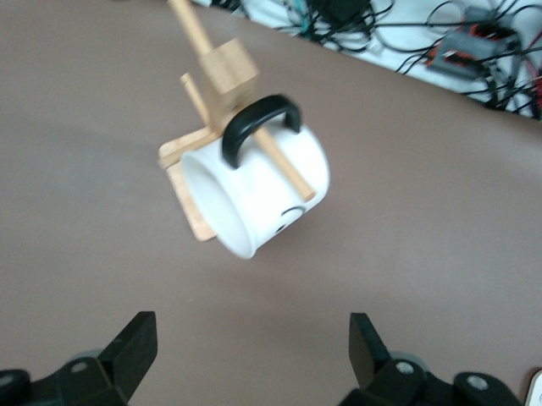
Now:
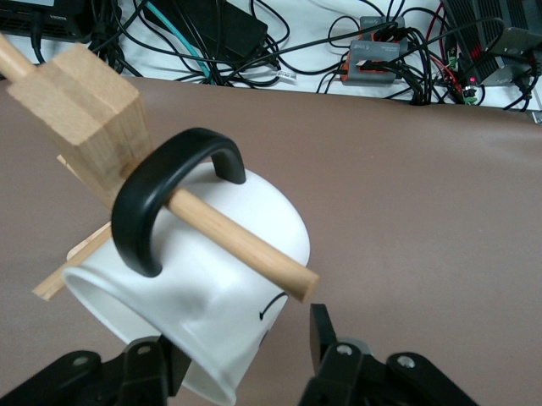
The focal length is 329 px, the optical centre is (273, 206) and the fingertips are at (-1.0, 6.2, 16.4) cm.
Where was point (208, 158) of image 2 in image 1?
[283, 113]
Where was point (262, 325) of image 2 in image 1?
[281, 219]
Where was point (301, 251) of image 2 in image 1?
[319, 187]
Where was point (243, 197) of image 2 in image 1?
[294, 141]
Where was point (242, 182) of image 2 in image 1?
[297, 134]
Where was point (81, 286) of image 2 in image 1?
[191, 164]
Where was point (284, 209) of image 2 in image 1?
[319, 156]
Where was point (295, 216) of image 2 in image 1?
[324, 163]
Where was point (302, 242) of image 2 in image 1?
[323, 181]
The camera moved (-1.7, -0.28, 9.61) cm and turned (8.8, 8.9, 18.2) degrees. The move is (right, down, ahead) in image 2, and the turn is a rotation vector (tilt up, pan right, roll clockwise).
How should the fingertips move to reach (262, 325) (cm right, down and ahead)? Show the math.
Same point in image 1: (281, 219)
Lens distortion: small
Without the rotation = (281, 219) rotated by (-8.8, -8.9, -18.2) degrees = (242, 275)
Disparity in y = 275 - 325 = -50 px
Pixels from centre = 275 - 206 = 69 px
Depth = (focal length * move down - pixels from centre * move ahead) / disparity = (329 * (-0.28) - 69 * 9.61) / (-50) = (-92.12 - 663.09) / (-50) = -755.21 / (-50) = 15.1 cm
Right of the camera = (x - centre x) * depth / focal length = (262 - 273) * 15.1 / 329 = -0.5 cm
Down from the camera = (y - centre y) * depth / focal length = (325 - 206) * 15.1 / 329 = 5.5 cm
Offset = (right, down, depth) - fingertips = (-0.5, 5.5, 15.1) - (-1.0, 6.2, 16.4) = (0.5, -0.7, -1.3) cm
Between the fingers? yes
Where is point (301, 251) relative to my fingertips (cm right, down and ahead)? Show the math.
Same point in image 1: (319, 187)
Lens distortion: small
Without the rotation = (319, 187) rotated by (-8.8, -8.9, -18.2) degrees = (268, 232)
Disparity in x = 268 - 301 = -33 px
Pixels from centre = 268 - 273 = -5 px
Depth = (focal length * move right - pixels from centre * move ahead) / disparity = (329 * (-1.7) - (-5) * 9.61) / (-33) = (-559.3 - (-48.05)) / (-33) = -511.25 / (-33) = 15.5 cm
Right of the camera = (x - centre x) * depth / focal length = (301 - 273) * 15.5 / 329 = 1.3 cm
Down from the camera = (y - centre y) * depth / focal length = (251 - 206) * 15.5 / 329 = 2.1 cm
Offset = (right, down, depth) - fingertips = (1.3, 2.1, 15.5) - (-1.0, 6.2, 16.4) = (2.3, -4.1, -0.9) cm
Between the fingers? no
